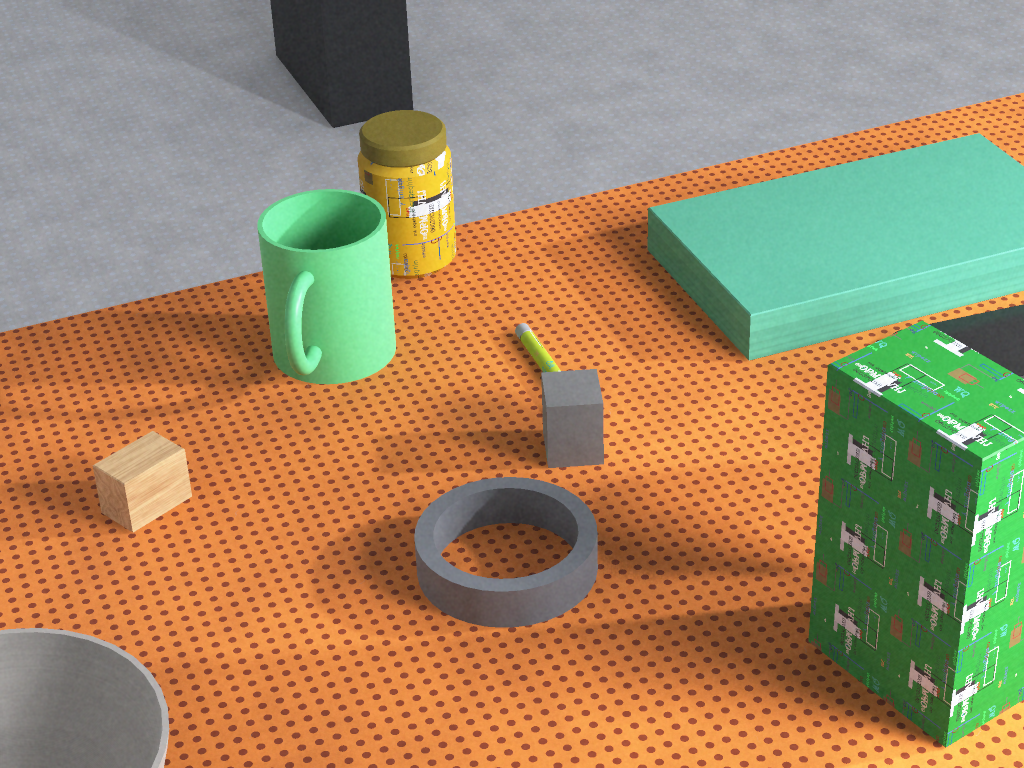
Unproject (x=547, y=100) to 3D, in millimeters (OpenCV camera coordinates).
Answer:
(54, -431, 2966)

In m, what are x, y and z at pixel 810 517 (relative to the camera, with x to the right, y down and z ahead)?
(0.162, 0.073, 1.062)

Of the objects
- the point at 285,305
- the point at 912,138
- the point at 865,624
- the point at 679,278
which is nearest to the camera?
the point at 865,624

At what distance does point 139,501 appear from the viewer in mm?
1064

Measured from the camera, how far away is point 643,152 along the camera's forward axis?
2816 mm

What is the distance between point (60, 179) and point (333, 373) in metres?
1.737

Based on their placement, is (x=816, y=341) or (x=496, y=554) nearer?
(x=496, y=554)

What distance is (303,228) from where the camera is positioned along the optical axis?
120.3 centimetres

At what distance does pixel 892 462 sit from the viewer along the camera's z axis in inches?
34.29

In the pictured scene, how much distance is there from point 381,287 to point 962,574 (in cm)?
44.0

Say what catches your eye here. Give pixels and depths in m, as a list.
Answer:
- box (923,529): 0.870 m
- block (573,418): 1.089 m

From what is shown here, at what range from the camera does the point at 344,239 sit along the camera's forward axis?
3.973 ft

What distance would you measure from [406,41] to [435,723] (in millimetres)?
2057

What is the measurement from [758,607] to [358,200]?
367mm

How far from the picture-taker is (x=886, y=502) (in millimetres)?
885

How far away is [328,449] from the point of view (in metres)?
1.129

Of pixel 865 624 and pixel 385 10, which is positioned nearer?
pixel 865 624

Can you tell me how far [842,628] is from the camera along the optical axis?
949 millimetres
